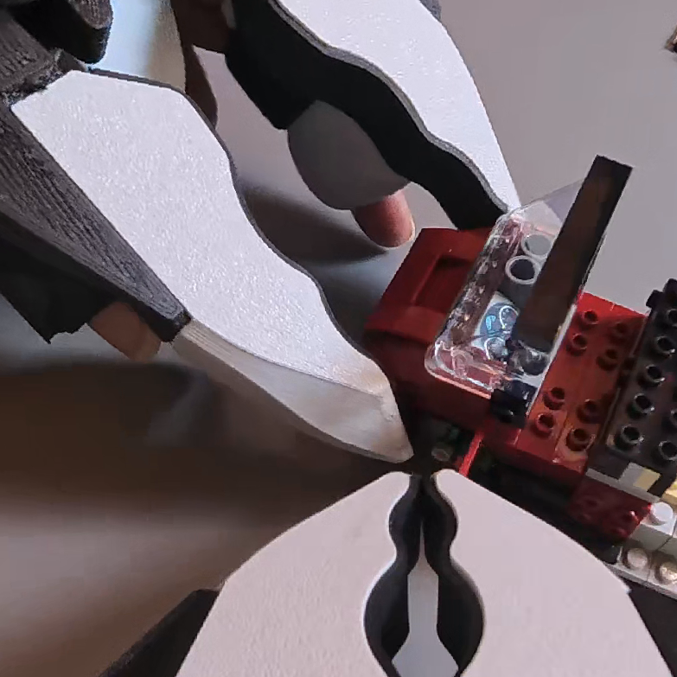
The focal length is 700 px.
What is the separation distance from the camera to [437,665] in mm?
141

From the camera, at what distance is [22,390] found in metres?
0.19

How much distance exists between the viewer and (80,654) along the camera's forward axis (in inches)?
5.82

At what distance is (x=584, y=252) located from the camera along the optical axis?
133 mm

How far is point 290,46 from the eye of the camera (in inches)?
6.36
